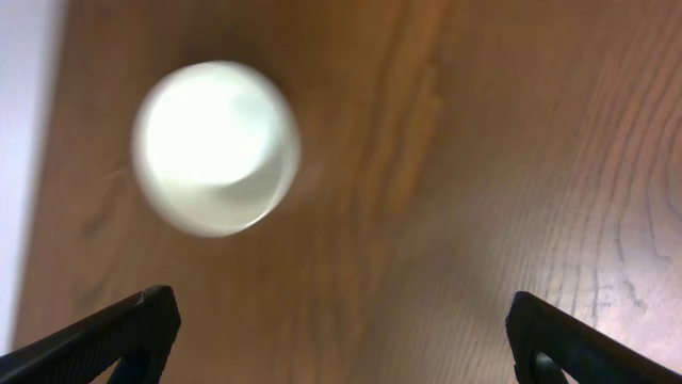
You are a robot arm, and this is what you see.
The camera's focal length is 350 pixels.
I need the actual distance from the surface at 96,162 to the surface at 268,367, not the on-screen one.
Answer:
25.0 cm
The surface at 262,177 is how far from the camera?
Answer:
28.9 cm
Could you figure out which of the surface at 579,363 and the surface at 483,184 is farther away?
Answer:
the surface at 483,184
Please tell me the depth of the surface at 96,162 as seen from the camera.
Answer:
32.6 cm
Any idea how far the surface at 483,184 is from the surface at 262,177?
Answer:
17.3 cm
